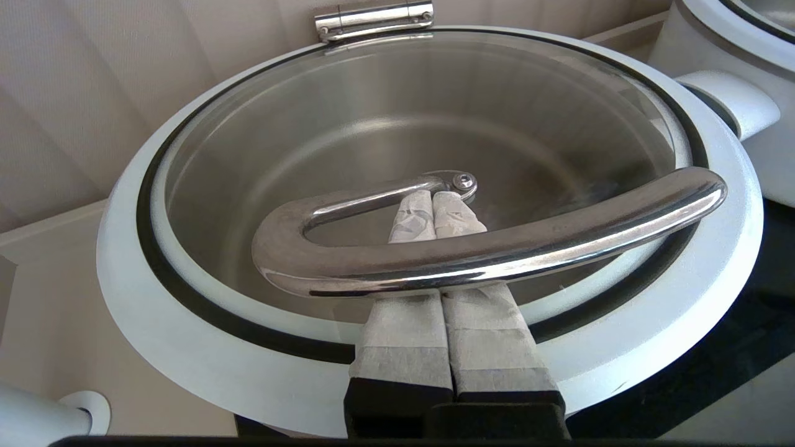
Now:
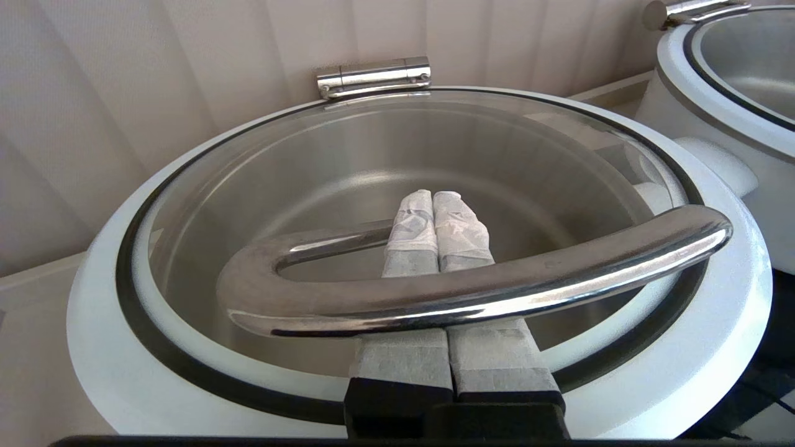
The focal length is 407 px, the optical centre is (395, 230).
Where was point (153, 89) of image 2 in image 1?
[145, 32]
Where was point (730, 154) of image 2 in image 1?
[752, 86]
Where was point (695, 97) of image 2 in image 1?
[717, 25]
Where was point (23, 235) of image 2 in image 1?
[27, 188]
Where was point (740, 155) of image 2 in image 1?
[763, 86]
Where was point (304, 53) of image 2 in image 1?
out of view
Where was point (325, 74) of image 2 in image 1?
[322, 14]
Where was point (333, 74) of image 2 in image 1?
[331, 13]
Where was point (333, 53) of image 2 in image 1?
out of view
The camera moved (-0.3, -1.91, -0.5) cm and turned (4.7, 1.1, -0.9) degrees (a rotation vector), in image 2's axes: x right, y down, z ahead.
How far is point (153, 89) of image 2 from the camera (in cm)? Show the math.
Same point in image 1: (145, 32)
Lens distortion: small
Without the rotation = (145, 32) rotated by (-4.7, -1.1, 0.9) degrees = (146, 66)
Parallax in y = 66 − 89 = -23 px
Pixels from centre = 66 − 230 = -164 px
Depth = (focal length × move down − pixels from centre × move ahead) / parallax = (407 × (-1.91) − (-164) × (-0.5)) / (-23) = (-777.37 − 82) / (-23) = -859.37 / (-23) = 37.4 cm
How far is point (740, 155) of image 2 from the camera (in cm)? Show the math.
Same point in image 1: (763, 86)
Lens distortion: small
Without the rotation = (763, 86) rotated by (-4.7, -1.1, 0.9) degrees = (742, 130)
Parallax in y = 130 − 155 = -25 px
Pixels from centre = 130 − 230 = -100 px
Depth = (focal length × move down − pixels from centre × move ahead) / parallax = (407 × (-1.91) − (-100) × (-0.5)) / (-25) = (-777.37 − 50) / (-25) = -827.37 / (-25) = 33.1 cm
